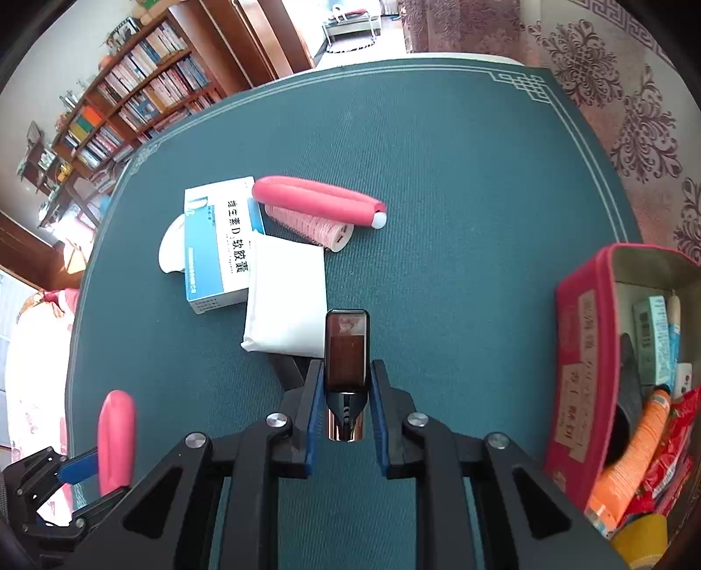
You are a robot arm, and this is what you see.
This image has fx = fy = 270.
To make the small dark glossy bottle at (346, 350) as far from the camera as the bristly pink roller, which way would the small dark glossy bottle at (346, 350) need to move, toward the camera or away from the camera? away from the camera
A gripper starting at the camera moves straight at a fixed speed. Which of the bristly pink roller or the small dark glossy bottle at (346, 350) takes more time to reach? the bristly pink roller
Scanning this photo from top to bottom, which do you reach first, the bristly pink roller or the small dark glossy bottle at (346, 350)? the bristly pink roller
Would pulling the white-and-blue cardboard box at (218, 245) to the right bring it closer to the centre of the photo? yes
